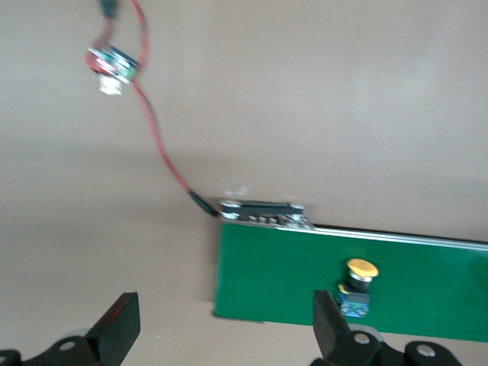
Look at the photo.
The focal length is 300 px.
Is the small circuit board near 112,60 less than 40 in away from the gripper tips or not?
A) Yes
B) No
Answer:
A
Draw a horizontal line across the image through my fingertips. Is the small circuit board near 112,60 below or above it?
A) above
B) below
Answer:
A
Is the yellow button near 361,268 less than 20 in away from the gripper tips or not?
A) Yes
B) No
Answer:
A
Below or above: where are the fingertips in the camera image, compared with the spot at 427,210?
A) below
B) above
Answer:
A
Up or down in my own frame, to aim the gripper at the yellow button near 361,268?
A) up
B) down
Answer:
B
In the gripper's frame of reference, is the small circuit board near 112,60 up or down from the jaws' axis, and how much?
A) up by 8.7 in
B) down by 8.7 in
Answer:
A
